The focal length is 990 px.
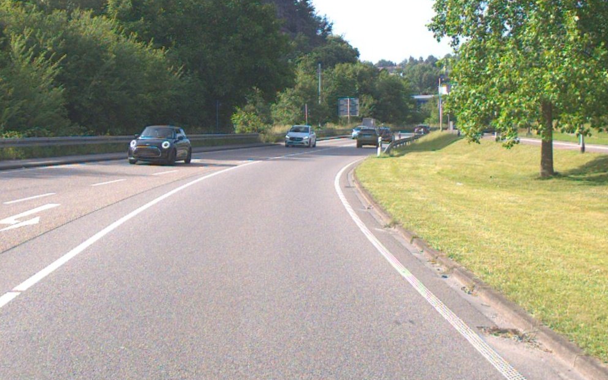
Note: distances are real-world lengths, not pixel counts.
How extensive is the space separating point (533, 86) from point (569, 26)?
1874 millimetres

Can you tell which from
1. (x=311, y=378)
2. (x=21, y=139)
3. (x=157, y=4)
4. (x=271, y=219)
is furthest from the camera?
(x=157, y=4)

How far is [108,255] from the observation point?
451 inches

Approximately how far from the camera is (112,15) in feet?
185

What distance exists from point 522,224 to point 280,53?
54.4m

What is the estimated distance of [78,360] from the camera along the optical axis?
20.9ft

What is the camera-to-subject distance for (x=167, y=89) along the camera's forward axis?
5775 centimetres

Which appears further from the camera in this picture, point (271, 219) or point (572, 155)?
point (572, 155)

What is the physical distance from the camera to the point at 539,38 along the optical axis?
1160 inches

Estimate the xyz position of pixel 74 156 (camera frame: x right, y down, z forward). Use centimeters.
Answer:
(-902, -126, 3855)

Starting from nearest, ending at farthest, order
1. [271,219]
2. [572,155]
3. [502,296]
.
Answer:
[502,296], [271,219], [572,155]

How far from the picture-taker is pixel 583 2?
29.6 metres

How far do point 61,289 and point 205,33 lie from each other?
187 ft

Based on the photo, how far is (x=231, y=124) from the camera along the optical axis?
2722 inches

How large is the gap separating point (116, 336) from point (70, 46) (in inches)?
1573

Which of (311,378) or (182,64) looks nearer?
(311,378)

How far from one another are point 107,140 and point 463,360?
38313 millimetres

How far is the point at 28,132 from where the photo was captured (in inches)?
1497

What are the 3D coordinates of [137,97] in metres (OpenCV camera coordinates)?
(-8.59, -4.55, 50.69)

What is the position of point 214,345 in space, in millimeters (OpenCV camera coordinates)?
(-626, 1029, 6947)

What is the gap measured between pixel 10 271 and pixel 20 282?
2.38 feet

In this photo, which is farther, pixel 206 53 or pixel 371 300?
pixel 206 53

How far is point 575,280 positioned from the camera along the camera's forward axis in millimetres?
9627
